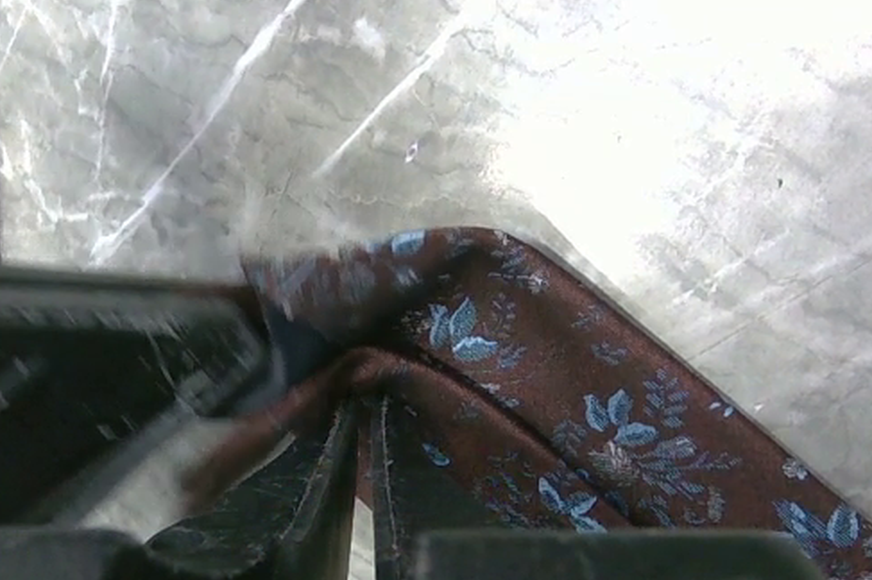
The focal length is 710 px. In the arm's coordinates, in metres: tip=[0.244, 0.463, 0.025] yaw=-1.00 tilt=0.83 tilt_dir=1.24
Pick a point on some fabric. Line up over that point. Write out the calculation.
Fabric: at (547, 401)
Where the gripper would land: (362, 412)
Offset right in the image: about 0.039 m
Offset up in the image: about 0.008 m
Image right, in the arm's axes = (cos(yaw), sin(yaw)) = (cos(-1.00), sin(-1.00)) = (0.540, -0.841)
Image up, in the arm's axes = (-sin(yaw), cos(yaw)) = (0.841, 0.540)
Move = offset right * image right + offset up * image up = 0.039 * (0.540, -0.841) + 0.008 * (0.841, 0.540) = (0.028, -0.028) m
New position = tip + move = (0.244, 0.463) + (0.028, -0.028) = (0.272, 0.435) m
Length of the move = sqrt(0.028^2 + (-0.028)^2) = 0.040 m
Lined up to begin with (within 0.02 m)? 0.040 >= 0.02, so no
